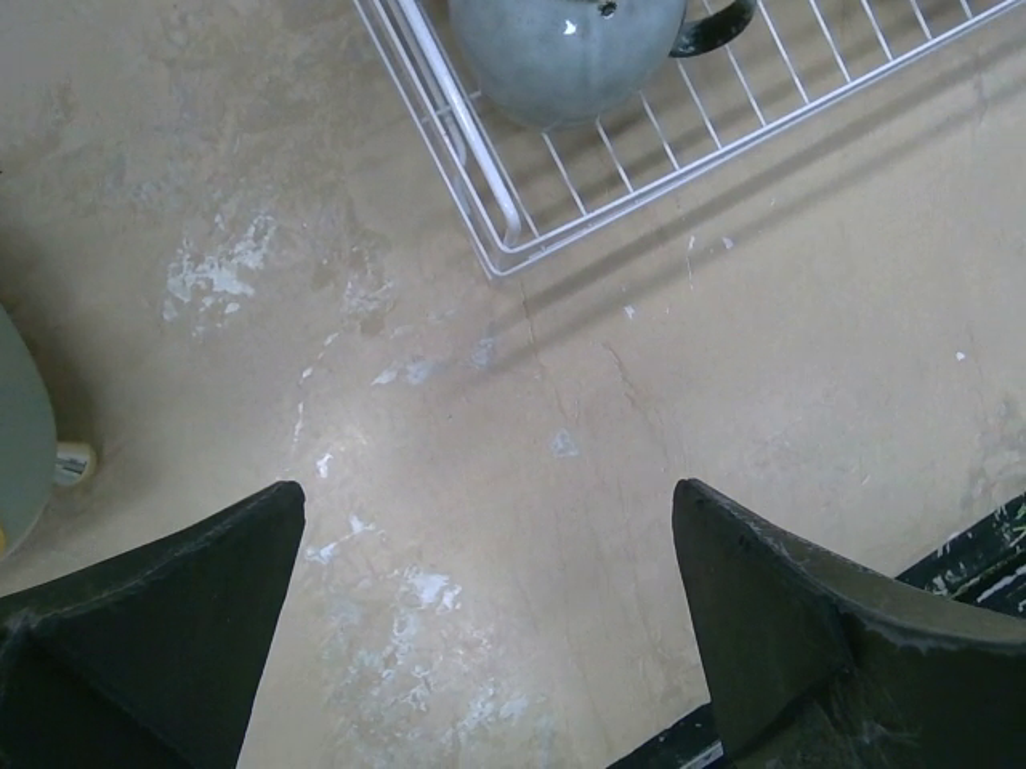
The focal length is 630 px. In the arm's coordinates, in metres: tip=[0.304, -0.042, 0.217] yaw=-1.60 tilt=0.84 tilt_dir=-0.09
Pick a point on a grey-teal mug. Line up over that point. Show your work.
Grey-teal mug: at (557, 63)
Spot straight below the gripper: (475, 437)
Gap right in the picture: about 0.029 m
Gap up in the picture: about 0.149 m
Picture right, in the arm's axes = (cos(yaw), sin(yaw)) = (cos(-1.60), sin(-1.60)) = (-0.029, -1.000)
Picture up, in the arm's axes = (-sin(yaw), cos(yaw)) = (1.000, -0.029)
Move = gap right * picture right + gap up * picture up = 0.029 * (-0.029, -1.000) + 0.149 * (1.000, -0.029) = (0.148, -0.033) m
Goal = tip + move = (0.304, -0.042) + (0.148, -0.033) = (0.452, -0.075) m
Distance to move = sqrt(0.148^2 + (-0.033)^2) = 0.152 m
Lined up before the move (within 0.02 m)? 0.152 >= 0.02, so no
